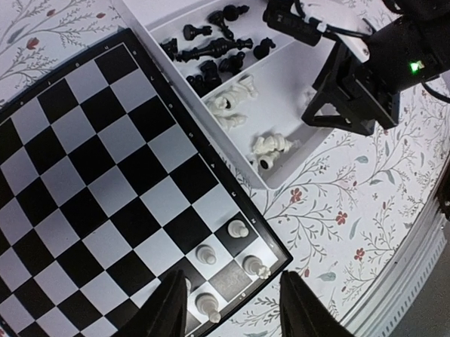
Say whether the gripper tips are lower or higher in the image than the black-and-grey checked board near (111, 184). lower
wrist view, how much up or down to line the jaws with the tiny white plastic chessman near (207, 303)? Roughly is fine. down 12 centimetres
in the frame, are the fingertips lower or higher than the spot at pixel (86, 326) higher
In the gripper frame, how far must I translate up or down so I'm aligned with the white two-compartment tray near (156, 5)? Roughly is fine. up 13 centimetres
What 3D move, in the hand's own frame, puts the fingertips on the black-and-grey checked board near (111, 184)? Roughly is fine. left 10 centimetres, down 2 centimetres, forward 10 centimetres
